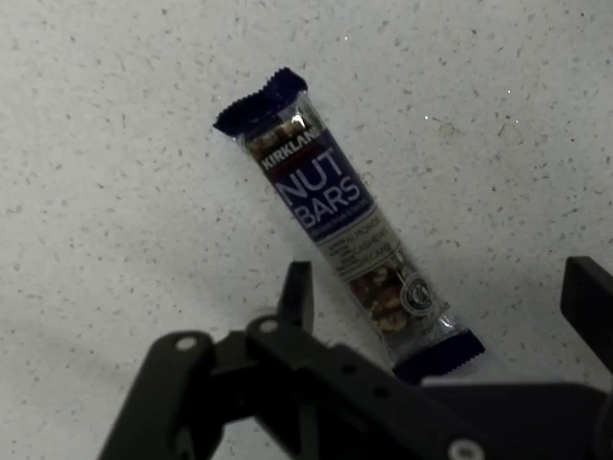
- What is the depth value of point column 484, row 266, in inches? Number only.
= 9.2
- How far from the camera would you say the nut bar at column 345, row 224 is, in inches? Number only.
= 8.5
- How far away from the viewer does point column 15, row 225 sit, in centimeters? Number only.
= 26.2
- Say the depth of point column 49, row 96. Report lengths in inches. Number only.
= 9.5
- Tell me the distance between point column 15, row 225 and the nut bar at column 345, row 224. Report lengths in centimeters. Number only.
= 17.7
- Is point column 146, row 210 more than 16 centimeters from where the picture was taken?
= yes
